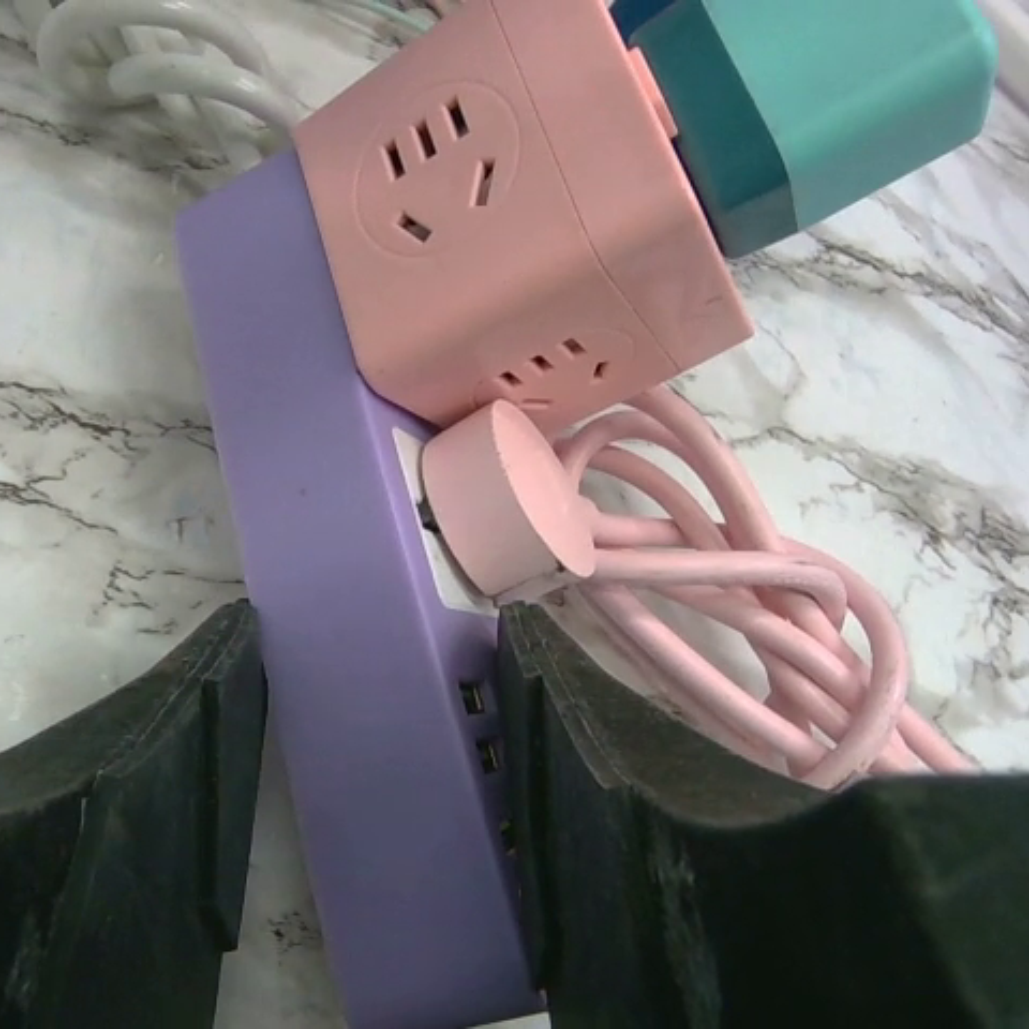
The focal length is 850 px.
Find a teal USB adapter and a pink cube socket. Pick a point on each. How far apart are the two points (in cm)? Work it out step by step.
Teal USB adapter: pixel (824, 97), depth ≈ 12.9 cm
Pink cube socket: pixel (511, 215), depth ≈ 13.3 cm
Offset in the image plane ≈ 5.1 cm
Depth offset = 13.3 − 12.9 = 0.4 cm
Total distance = √(offset in the image plane² + depth offset²) = √(5.1² + 0.4²) = 5.1 cm
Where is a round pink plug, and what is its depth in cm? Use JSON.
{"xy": [502, 504], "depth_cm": 13.6}
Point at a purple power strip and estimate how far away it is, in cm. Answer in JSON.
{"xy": [354, 646], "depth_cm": 13.3}
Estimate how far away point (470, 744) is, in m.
0.125
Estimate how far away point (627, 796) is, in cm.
6.9
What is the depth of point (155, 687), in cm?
10.4
